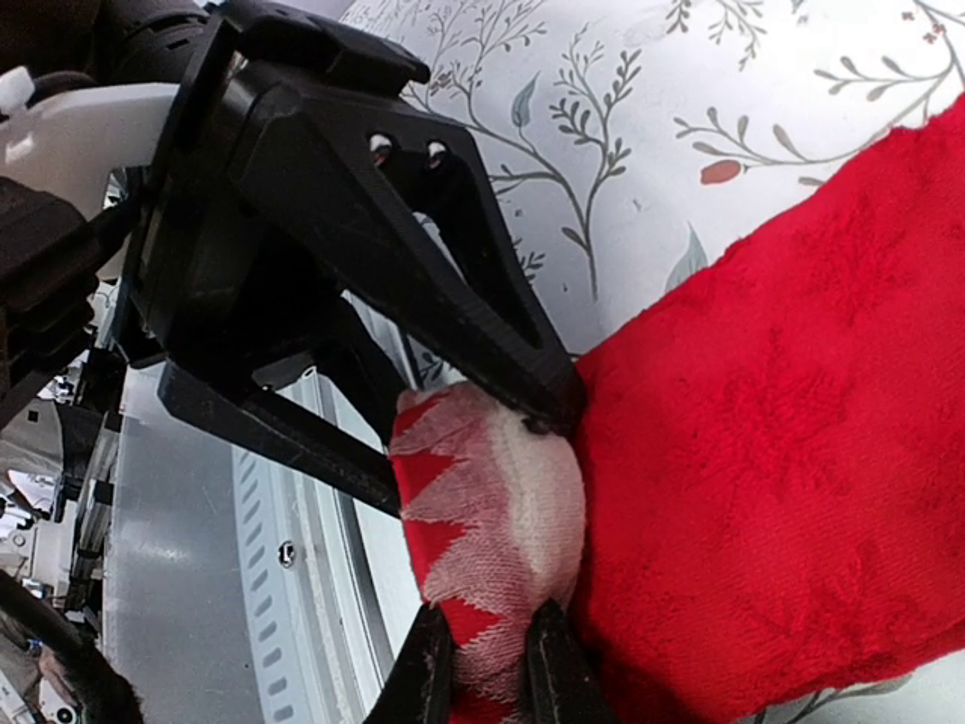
Tell me the horizontal and vertical moves to align the end effector with the cuff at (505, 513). 0.2 cm right, then 2.7 cm up
Tell me the horizontal and vertical moves to align the end effector with the socks. 4.4 cm right, then 4.4 cm up
